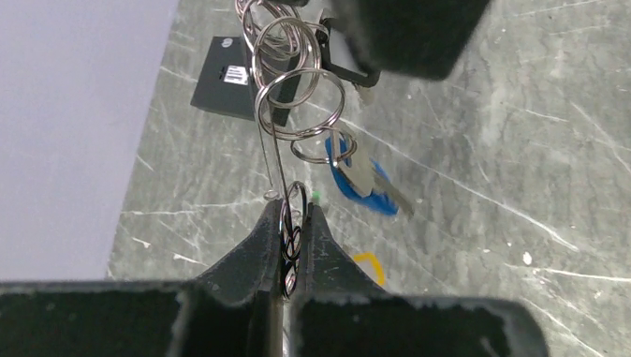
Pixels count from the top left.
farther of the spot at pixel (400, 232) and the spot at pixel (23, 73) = the spot at pixel (23, 73)
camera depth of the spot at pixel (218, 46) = 53 centimetres
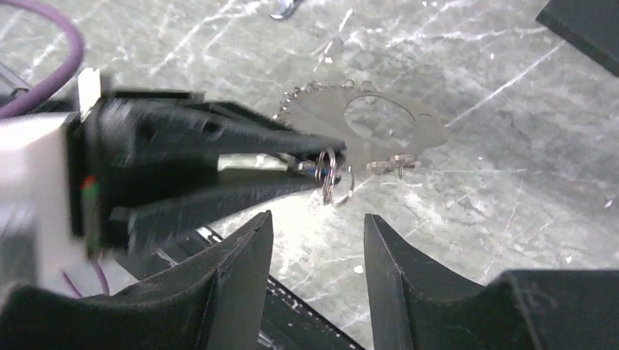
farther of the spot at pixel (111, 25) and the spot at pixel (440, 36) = the spot at pixel (111, 25)
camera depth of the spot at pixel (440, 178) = 40 centimetres
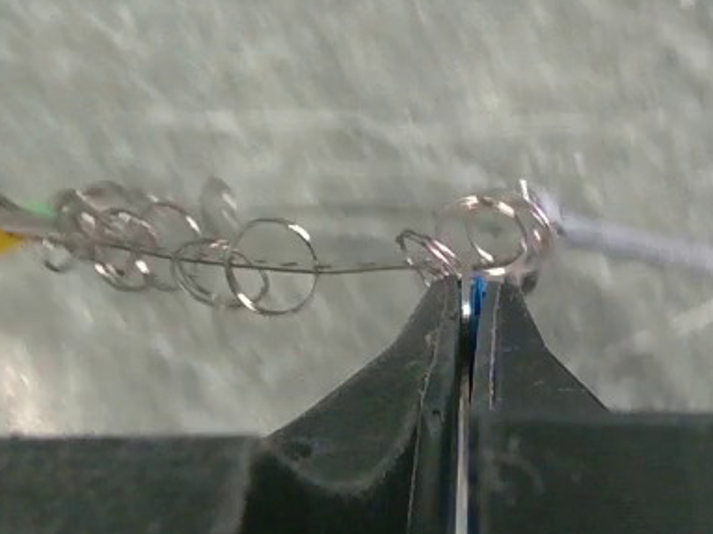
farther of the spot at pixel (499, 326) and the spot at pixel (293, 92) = the spot at pixel (293, 92)
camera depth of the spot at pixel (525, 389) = 9 centimetres
